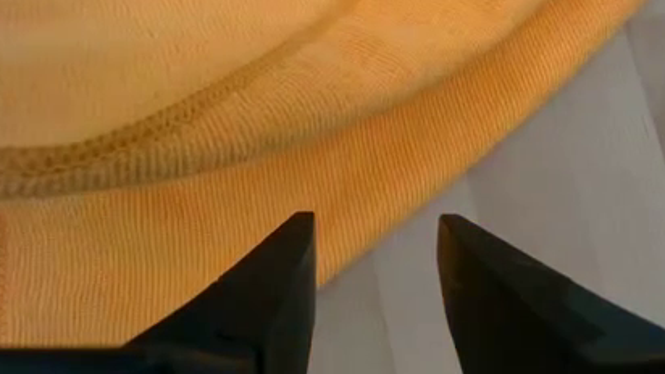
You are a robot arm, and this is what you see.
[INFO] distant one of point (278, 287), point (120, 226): point (120, 226)
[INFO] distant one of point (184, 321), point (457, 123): point (457, 123)
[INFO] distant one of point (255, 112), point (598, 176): point (598, 176)
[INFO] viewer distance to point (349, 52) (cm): 18.9
